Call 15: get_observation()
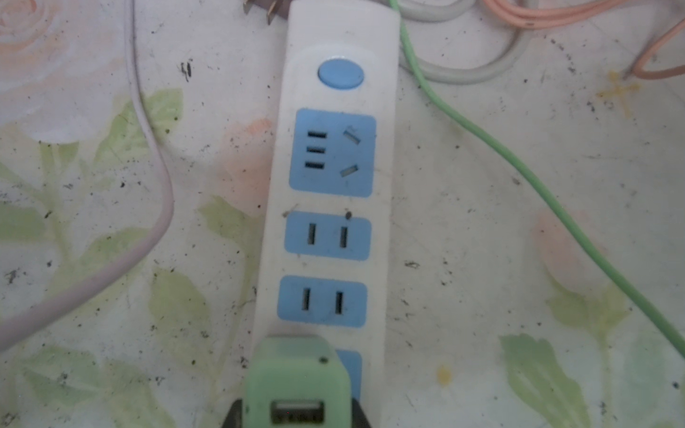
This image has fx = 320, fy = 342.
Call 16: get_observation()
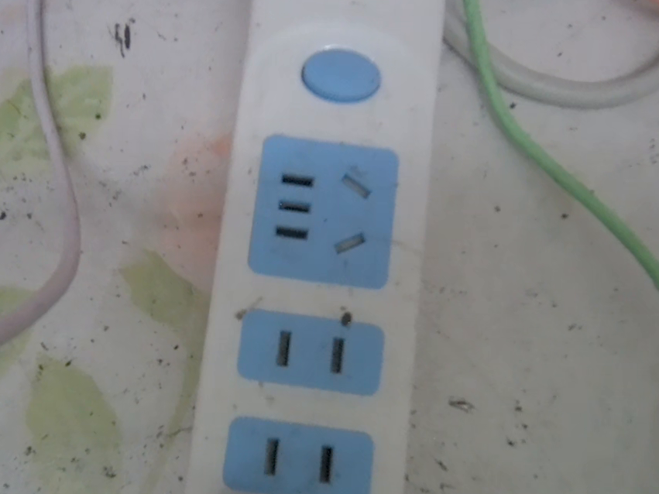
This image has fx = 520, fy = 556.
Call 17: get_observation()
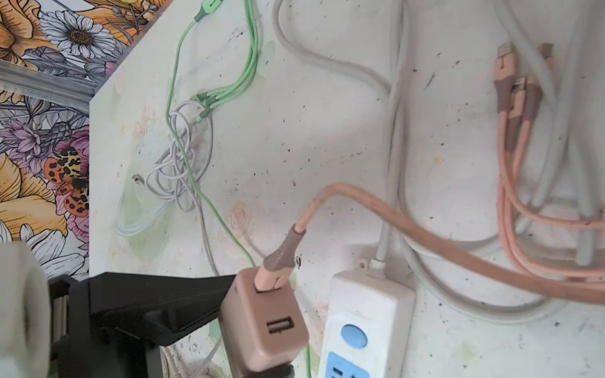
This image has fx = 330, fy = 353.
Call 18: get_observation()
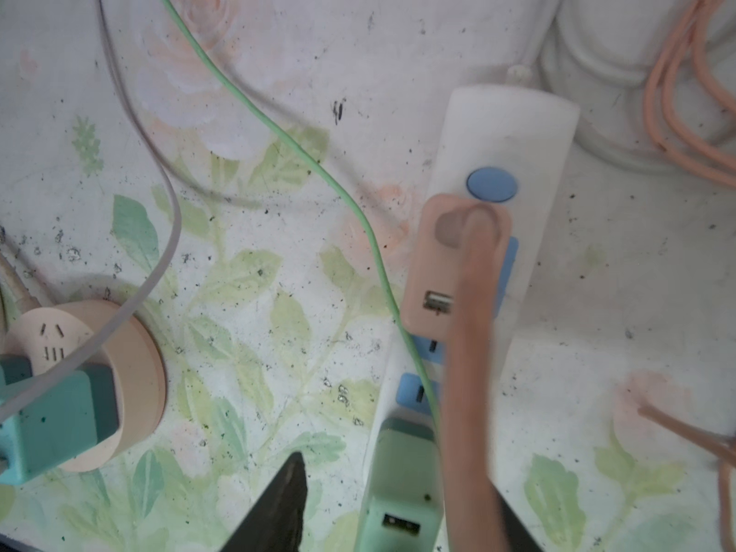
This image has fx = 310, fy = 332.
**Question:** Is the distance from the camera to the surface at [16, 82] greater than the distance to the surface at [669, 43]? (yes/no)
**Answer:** yes

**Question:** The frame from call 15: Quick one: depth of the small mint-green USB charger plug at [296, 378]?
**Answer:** Approximately 0.073 m.

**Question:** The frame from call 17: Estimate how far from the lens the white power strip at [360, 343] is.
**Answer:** Maybe 0.208 m.

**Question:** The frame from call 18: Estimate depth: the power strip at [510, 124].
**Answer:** Looks like 0.122 m.

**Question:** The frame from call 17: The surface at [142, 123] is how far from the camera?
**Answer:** Around 0.546 m.

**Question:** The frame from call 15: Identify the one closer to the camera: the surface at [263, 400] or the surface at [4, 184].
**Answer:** Looks like the surface at [263, 400].

